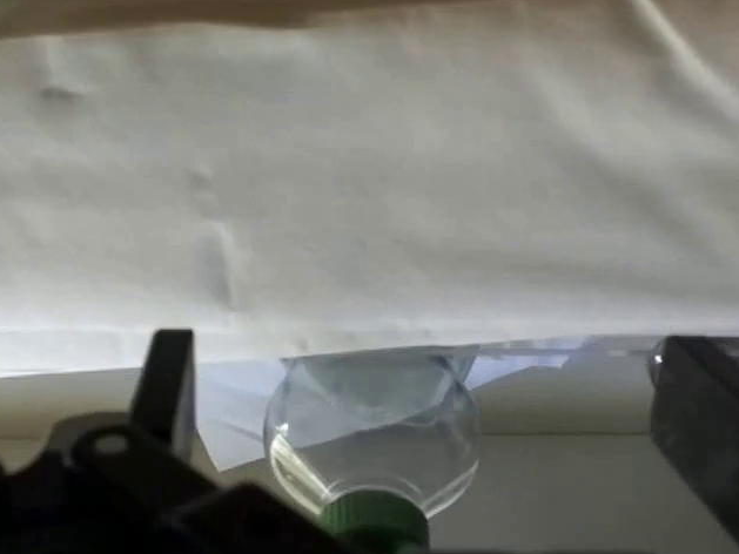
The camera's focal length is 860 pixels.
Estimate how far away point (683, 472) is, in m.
0.151
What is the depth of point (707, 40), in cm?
16.7
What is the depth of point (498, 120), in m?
0.181
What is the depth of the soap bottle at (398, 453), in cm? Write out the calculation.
Physical size: about 6.3 cm
Edge pixels: (264, 453), (477, 453)
Size in pixels = 477 - 264 = 213 px
Distance from the camera = focal length * physical size / size in pixels = 860 * 6.3 / 213 = 25.4 cm
